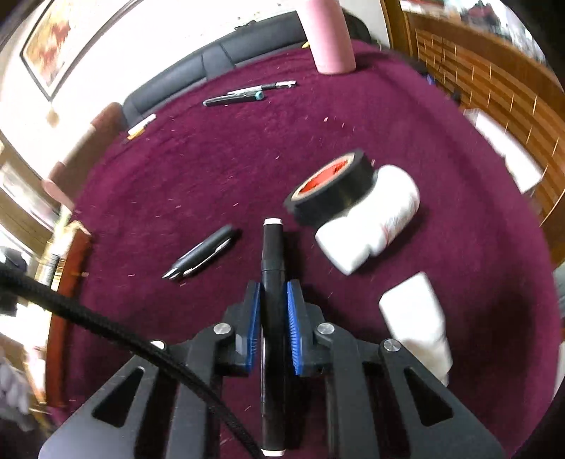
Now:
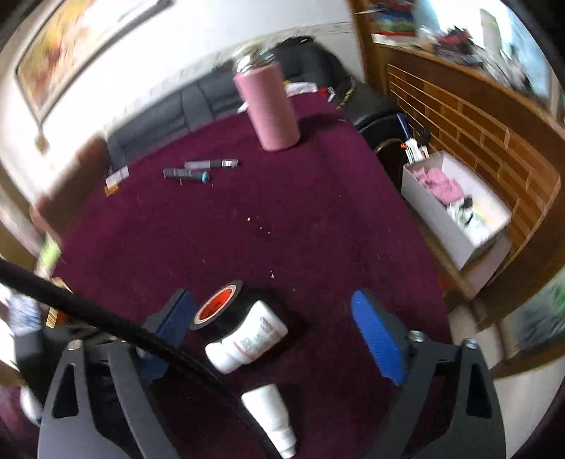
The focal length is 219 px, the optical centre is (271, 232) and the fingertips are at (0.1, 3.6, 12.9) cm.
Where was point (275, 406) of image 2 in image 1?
[434, 304]
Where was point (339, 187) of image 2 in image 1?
[411, 99]
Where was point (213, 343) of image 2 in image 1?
[331, 221]
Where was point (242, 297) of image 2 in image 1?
[363, 165]
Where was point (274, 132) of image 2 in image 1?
[334, 56]
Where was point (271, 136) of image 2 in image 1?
[330, 60]
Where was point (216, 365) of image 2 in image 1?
[334, 260]
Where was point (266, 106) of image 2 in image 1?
[327, 31]
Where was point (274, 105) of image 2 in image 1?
[335, 30]
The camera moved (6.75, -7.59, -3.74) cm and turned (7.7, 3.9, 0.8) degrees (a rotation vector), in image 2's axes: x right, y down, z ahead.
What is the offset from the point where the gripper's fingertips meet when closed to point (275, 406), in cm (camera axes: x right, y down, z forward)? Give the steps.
Same point in image 1: (434, 304)
Lens distortion: too large to triangulate
Depth: about 11.3 cm
Right of the camera: about 0.3 cm
Down from the camera: about 11.8 cm
From the fingertips = (right, down, depth) - fingertips = (0.3, 11.8, 11.3) - (0.1, 3.6, 12.9) = (0.2, 8.2, -1.6) cm
Would closing now pinch that exact spot? no
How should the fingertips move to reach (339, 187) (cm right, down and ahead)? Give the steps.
Same point in image 1: (411, 99)
Lens distortion: too large to triangulate
Depth: about 24.6 cm
Right of the camera: about 8.0 cm
Down from the camera: about -5.3 cm
From the fingertips = (right, down, depth) - fingertips = (8.0, -5.3, 24.6) - (0.1, 3.6, 12.9) = (7.9, -8.9, 11.7) cm
Would closing now pinch that exact spot? no
